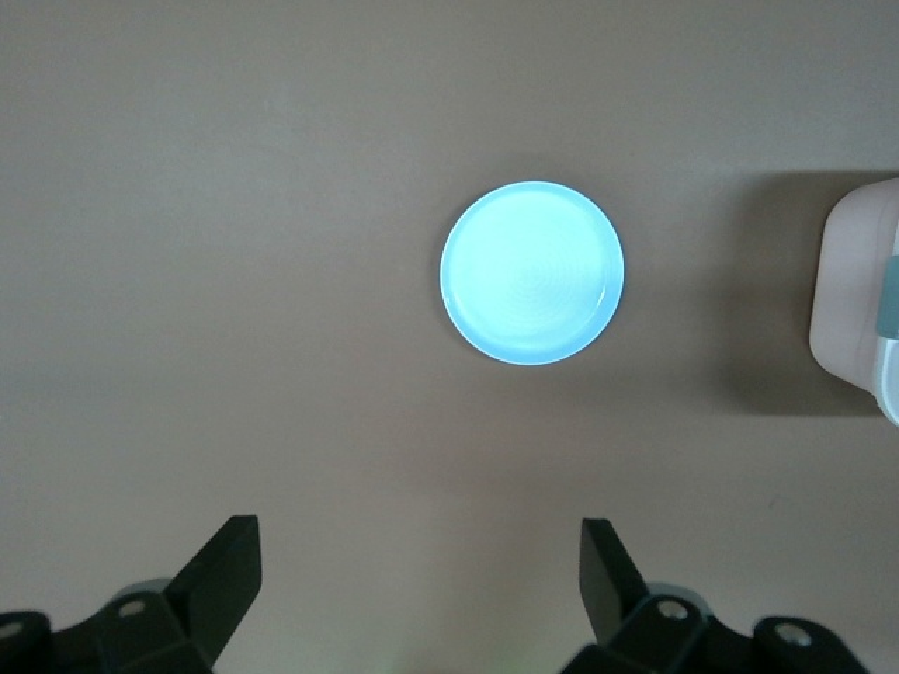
Sideways move to line up with the empty light-blue plate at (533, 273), please. In cm, please.
It's 9.2 centimeters to the right.
How far must the jaws travel forward to reach the level of the empty light-blue plate (cm)?
About 41.3 centimeters along the axis.
